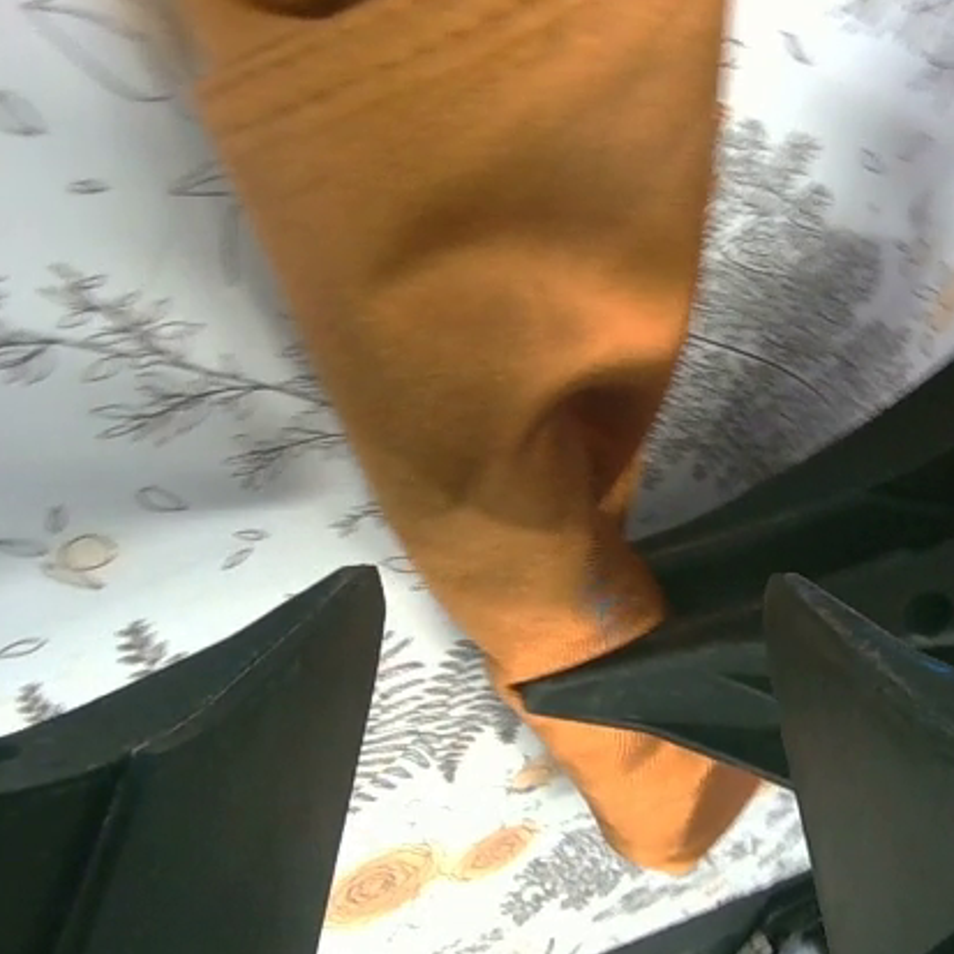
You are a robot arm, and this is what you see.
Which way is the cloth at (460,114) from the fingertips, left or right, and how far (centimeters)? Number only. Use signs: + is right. -1.1
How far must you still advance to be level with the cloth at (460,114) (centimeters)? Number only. 1.2
